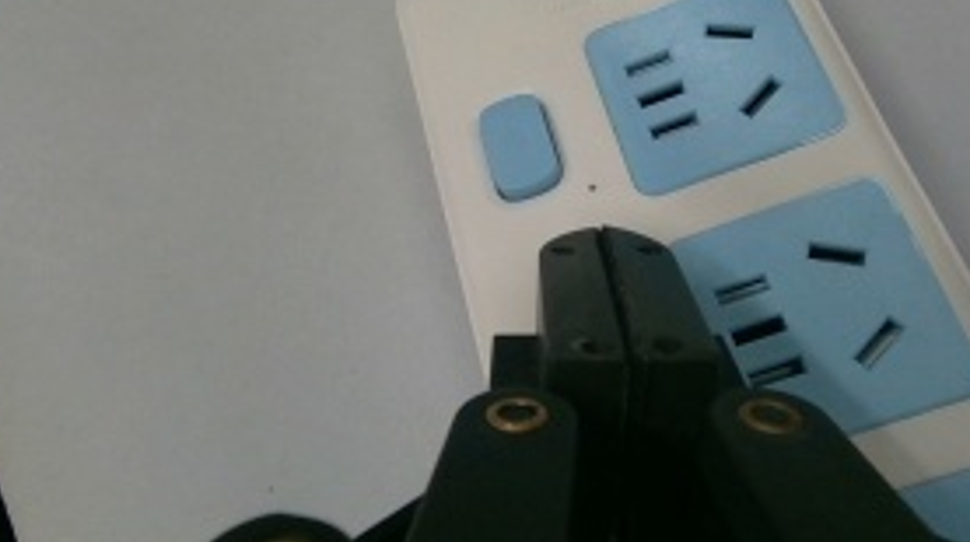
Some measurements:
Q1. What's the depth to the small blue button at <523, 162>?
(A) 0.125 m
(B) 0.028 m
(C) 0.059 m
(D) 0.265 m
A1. A

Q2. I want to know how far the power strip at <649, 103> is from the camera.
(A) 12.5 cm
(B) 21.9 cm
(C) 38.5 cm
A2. A

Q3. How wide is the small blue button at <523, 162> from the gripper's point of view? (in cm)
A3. 1.1 cm

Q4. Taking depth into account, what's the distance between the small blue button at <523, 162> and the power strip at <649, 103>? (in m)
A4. 0.023 m

